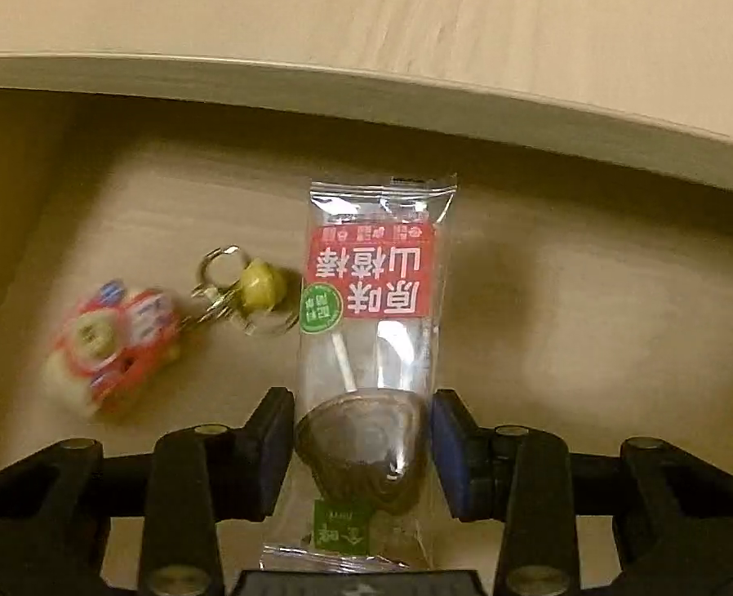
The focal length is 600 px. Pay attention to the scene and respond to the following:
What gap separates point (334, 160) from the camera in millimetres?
285

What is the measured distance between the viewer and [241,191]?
0.284 meters

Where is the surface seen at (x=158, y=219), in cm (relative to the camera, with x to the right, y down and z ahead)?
(-9.9, -3.7, 28.3)

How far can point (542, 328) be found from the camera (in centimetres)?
24.1

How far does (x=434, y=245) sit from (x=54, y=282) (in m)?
0.220

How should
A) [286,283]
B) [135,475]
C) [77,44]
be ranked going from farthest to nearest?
[286,283] > [77,44] > [135,475]

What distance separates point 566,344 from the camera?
9.34 inches

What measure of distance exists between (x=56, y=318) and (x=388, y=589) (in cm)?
25.9

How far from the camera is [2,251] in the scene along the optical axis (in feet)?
0.907

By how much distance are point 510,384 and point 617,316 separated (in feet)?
0.178

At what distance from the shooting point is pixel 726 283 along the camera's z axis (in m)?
0.240

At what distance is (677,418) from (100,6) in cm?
26.7

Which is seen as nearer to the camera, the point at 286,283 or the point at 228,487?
the point at 228,487

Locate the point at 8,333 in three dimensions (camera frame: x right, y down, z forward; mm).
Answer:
(-176, 19, 270)

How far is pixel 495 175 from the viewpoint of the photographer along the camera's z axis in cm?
27.4

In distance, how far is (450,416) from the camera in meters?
0.115

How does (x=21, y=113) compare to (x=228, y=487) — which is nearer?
(x=228, y=487)

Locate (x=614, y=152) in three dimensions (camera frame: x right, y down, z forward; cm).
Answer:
(6.3, -3.6, 14.5)

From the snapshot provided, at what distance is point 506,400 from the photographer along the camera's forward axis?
23.0 centimetres

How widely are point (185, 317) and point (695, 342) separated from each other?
216 millimetres

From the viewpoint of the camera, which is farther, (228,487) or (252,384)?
(252,384)

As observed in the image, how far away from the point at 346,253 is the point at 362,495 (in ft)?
0.174

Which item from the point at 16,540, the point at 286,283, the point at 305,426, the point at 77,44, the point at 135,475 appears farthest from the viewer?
the point at 286,283
